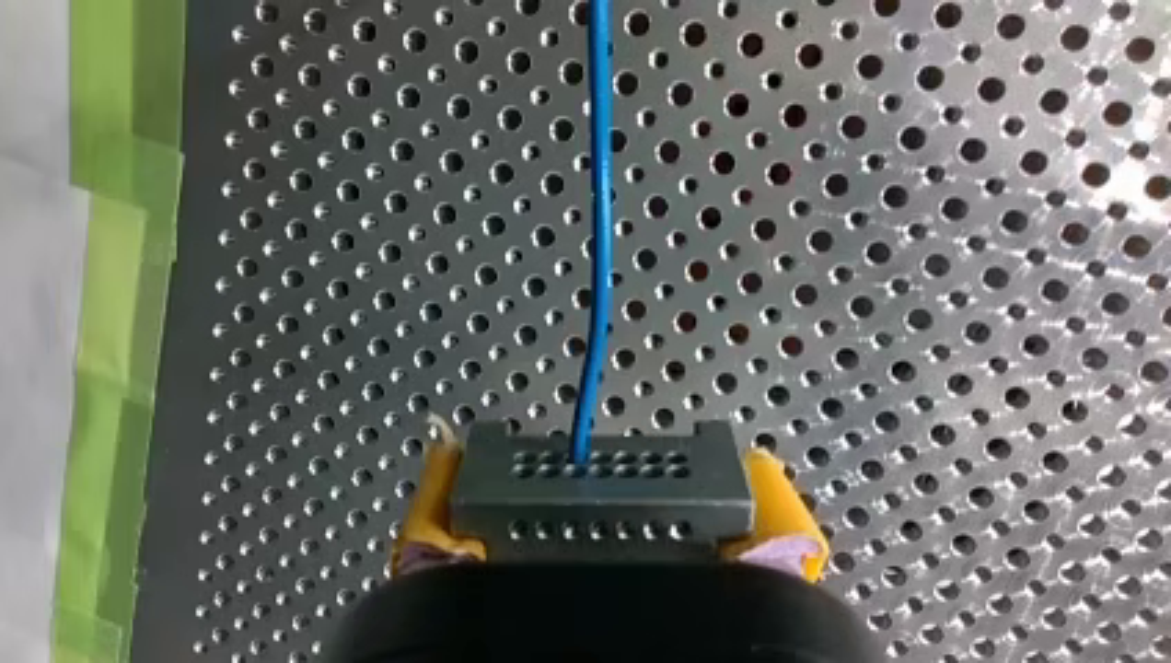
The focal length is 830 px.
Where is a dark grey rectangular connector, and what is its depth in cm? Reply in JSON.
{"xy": [647, 504], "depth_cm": 11.1}
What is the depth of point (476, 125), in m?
0.31
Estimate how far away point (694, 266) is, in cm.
31.5
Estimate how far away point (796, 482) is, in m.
0.32
